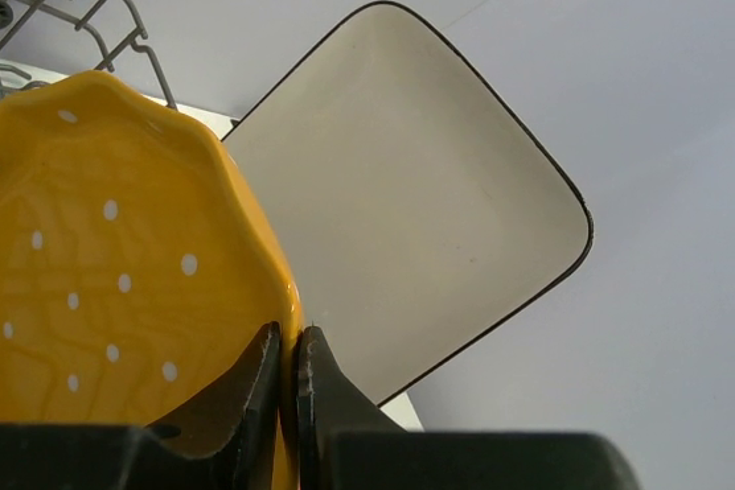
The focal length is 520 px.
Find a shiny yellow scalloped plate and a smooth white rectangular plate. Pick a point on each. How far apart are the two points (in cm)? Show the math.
Shiny yellow scalloped plate: pixel (87, 285), depth ≈ 18.5 cm
Smooth white rectangular plate: pixel (418, 206), depth ≈ 23.4 cm
Offset across the image ≈ 13.3 cm
Depth offset = 23.4 − 18.5 = 4.9 cm
Distance = √(offset across the image² + depth offset²) = √(13.3² + 4.9²) = 14.2 cm
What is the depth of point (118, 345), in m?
0.180
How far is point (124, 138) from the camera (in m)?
0.174
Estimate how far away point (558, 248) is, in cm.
21.1
